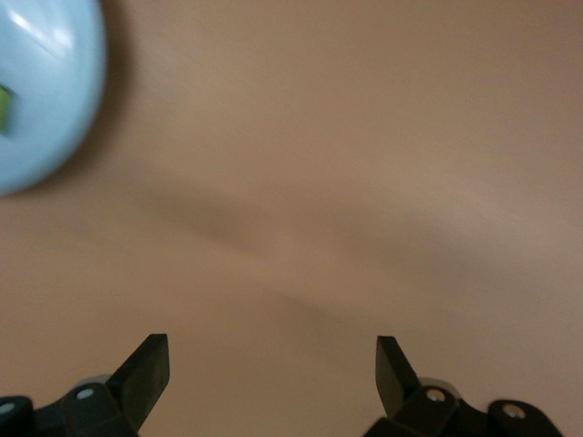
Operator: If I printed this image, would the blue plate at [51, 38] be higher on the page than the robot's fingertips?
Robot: Yes.
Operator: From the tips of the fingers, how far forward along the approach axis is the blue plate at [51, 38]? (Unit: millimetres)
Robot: ~76 mm.
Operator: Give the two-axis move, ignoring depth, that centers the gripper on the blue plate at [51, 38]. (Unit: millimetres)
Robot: Left 146 mm, up 174 mm.
